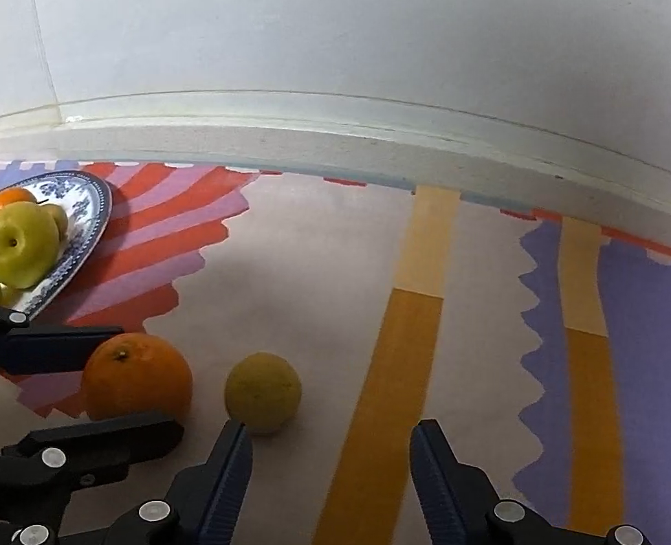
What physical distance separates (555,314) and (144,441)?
0.185 m

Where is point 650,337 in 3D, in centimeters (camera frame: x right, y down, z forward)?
(16.1, 2.9, 17.1)

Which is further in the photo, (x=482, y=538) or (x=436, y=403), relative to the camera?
(x=436, y=403)

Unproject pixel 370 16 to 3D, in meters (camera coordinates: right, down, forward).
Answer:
(0.019, -0.140, 0.200)

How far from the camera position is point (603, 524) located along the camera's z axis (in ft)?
0.359

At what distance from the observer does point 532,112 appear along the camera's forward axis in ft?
0.676

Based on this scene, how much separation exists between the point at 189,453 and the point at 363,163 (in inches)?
7.17

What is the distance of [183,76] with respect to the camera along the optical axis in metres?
0.254

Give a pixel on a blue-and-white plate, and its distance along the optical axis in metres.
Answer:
(88, 235), 0.217 metres

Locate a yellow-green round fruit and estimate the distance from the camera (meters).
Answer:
[262,391], 0.134 meters

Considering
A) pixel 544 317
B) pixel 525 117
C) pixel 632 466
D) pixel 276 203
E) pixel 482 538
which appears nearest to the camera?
pixel 482 538

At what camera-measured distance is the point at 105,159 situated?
0.976 ft

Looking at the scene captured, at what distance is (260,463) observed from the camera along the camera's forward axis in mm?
134

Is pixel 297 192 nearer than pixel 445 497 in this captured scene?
No

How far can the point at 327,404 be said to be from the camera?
15.3cm

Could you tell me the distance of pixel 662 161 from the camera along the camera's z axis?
0.621 ft

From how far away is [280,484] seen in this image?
12.9 centimetres

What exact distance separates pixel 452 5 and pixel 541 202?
0.394 ft

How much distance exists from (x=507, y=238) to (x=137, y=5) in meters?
0.279
